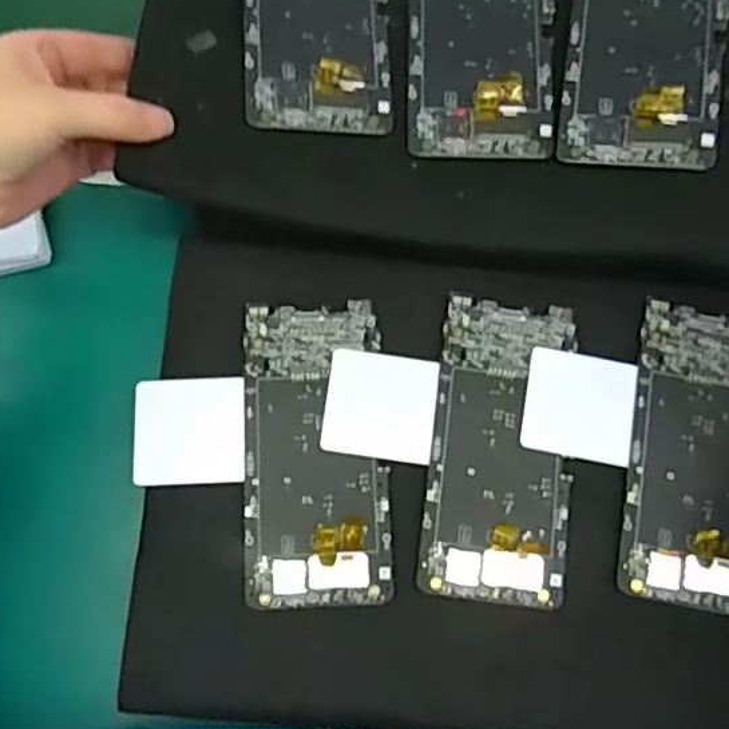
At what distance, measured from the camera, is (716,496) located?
38.6 cm

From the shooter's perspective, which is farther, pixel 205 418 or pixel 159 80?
pixel 205 418

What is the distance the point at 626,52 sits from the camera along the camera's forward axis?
0.377 m

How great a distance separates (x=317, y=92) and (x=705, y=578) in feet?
1.005

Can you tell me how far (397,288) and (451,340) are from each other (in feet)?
0.136

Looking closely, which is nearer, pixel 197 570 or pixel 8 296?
pixel 197 570

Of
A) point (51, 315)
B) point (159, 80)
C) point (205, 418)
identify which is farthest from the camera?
point (51, 315)

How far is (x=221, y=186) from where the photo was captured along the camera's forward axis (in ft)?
1.198

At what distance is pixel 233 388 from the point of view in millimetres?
392

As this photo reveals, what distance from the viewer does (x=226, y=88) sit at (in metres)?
0.361

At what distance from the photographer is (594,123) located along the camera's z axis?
0.370 metres

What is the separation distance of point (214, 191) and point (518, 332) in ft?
0.572

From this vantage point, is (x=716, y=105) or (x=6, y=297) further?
(x=6, y=297)

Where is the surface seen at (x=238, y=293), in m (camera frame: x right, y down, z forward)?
(-0.068, -0.038, 0.405)

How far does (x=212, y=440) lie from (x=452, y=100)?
0.694 ft

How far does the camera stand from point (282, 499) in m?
0.378

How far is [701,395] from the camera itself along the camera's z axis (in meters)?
0.398

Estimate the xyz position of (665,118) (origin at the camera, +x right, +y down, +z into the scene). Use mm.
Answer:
(144, -118, 361)

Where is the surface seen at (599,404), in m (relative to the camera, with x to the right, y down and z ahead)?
(0.125, 0.021, 0.398)

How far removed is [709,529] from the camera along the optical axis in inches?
14.83

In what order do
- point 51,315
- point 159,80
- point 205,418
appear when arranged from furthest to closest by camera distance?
1. point 51,315
2. point 205,418
3. point 159,80

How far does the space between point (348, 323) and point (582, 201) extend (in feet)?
0.442

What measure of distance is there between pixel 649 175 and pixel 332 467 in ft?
0.697
